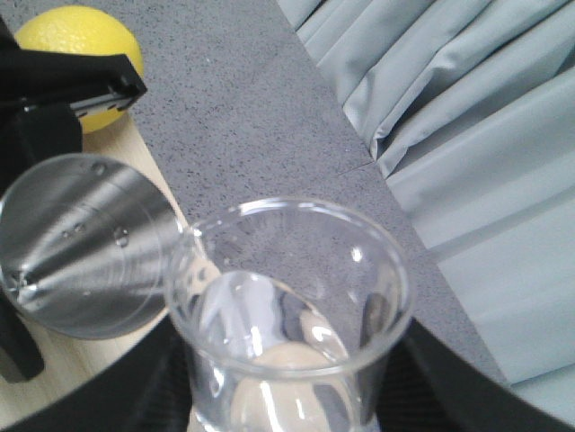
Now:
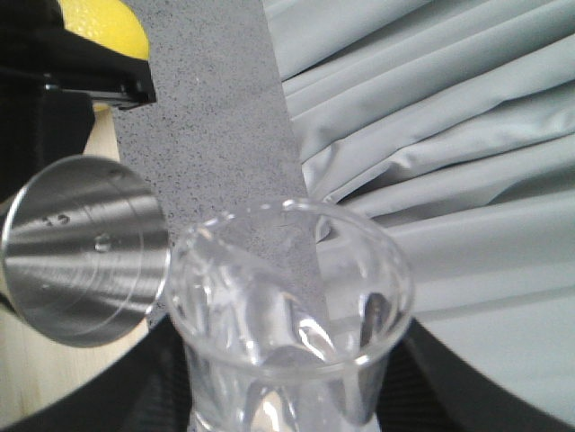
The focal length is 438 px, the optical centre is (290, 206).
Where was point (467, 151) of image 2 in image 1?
[513, 25]
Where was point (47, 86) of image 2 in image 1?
[25, 109]
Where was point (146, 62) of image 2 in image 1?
[126, 56]
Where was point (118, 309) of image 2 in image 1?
[147, 296]
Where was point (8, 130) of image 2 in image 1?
[5, 163]
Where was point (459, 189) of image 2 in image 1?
[517, 70]
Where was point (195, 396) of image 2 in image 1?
moved
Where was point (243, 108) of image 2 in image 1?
[263, 71]
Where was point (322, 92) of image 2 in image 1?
[338, 24]
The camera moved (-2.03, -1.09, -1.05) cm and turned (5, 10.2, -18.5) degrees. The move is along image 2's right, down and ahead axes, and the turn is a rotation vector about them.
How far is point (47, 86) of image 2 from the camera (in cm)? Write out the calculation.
Same point in image 1: (25, 109)
Lens distortion: small
With the camera's turn undone = (25, 109) rotated by (-5, -10.2, 18.5) degrees = (-40, 38)
Parallax in x = -40 - 47 = -87 px
Pixels from centre = -40 - 290 = -330 px
Depth = (focal length * move right - pixels from centre * move ahead) / parallax = (438 * (-2.03) - (-330) * (-1.05)) / (-87) = (-889.14 - 346.5) / (-87) = -1235.64 / (-87) = 14.2 cm
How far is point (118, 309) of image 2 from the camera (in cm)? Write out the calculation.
Same point in image 1: (147, 296)
Lens distortion: small
With the camera's turn undone = (147, 296) rotated by (-5, -10.2, 18.5) degrees = (21, 276)
Parallax in x = 21 - 118 = -97 px
Pixels from centre = 21 - 290 = -269 px
Depth = (focal length * move right - pixels from centre * move ahead) / parallax = (438 * (-2.03) - (-269) * (-1.05)) / (-97) = (-889.14 - 282.45) / (-97) = -1171.59 / (-97) = 12.1 cm
